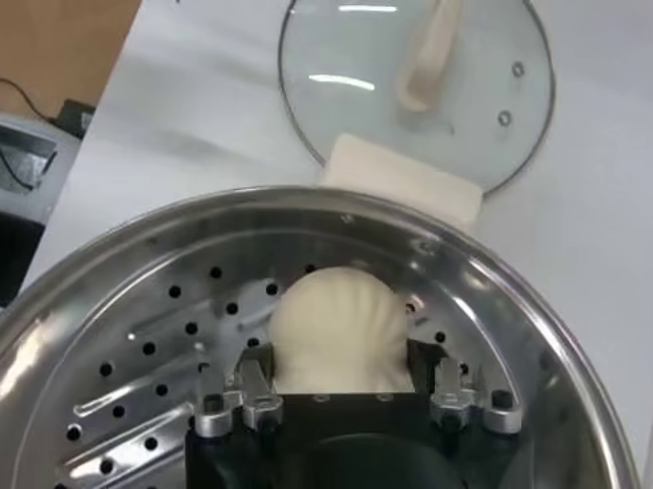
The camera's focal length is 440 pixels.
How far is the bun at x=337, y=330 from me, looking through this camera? 21.8 centimeters
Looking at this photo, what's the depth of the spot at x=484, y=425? 14.8 centimeters
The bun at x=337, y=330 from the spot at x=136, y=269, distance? 11.3 centimeters
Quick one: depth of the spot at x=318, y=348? 21.5 centimeters
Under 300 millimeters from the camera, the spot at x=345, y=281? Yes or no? Yes
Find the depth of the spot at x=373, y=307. 22.4 centimeters
